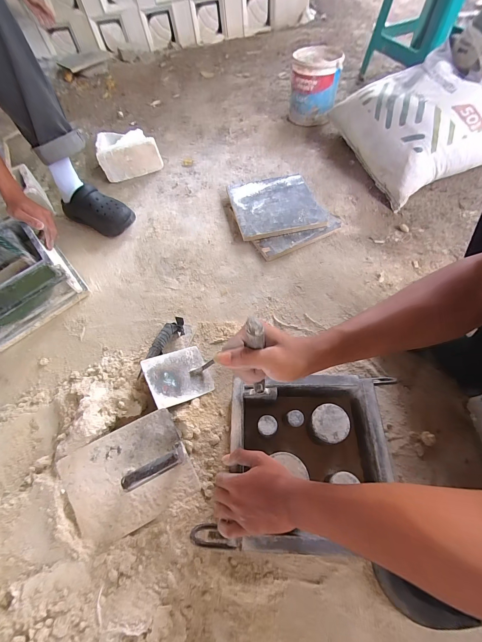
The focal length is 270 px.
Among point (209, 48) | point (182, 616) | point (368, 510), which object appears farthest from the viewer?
point (209, 48)

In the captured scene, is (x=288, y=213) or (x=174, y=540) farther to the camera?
(x=288, y=213)

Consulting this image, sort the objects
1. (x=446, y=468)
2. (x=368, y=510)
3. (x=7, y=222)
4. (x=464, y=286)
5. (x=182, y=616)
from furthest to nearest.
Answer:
(x=7, y=222) → (x=446, y=468) → (x=182, y=616) → (x=464, y=286) → (x=368, y=510)

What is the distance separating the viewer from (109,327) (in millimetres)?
670

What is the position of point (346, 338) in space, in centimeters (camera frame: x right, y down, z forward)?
(12.5, 2.1, 32.1)

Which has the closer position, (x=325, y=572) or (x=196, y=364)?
(x=325, y=572)

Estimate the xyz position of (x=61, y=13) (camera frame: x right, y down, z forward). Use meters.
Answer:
(-0.847, -1.452, 1.278)

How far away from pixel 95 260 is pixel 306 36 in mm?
1793

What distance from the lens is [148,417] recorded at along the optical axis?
0.504 m

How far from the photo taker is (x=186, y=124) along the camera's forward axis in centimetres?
110.7

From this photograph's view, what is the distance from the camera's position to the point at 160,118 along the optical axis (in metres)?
1.133

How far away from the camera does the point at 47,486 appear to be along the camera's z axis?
1.511 feet

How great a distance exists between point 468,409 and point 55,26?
2.175 m

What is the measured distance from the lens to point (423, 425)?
1.755ft

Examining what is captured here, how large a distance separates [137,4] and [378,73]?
1.184 m

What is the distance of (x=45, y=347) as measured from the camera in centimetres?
64.5

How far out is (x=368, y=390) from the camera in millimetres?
451

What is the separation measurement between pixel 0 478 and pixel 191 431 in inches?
14.61

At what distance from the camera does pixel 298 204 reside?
31.88 inches

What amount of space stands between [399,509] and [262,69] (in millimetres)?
1808

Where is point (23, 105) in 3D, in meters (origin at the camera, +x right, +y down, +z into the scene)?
(-0.466, -0.463, 0.582)

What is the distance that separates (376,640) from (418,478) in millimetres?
242

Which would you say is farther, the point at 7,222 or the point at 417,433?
the point at 7,222
